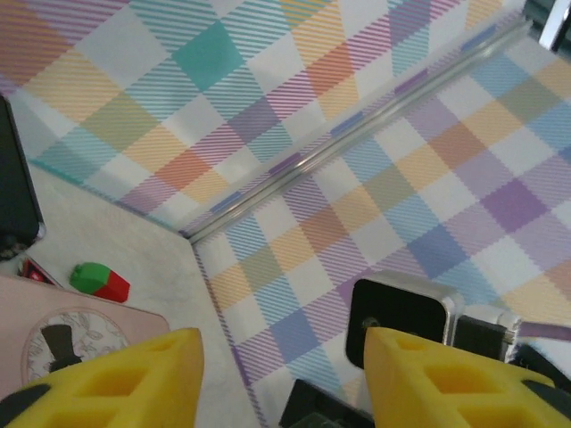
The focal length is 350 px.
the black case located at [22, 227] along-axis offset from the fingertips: 22.7 cm
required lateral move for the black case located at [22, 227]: Left
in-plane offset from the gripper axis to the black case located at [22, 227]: Left: 24.8 cm and down: 8.5 cm
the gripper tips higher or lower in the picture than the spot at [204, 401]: Higher
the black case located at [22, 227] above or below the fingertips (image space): Above
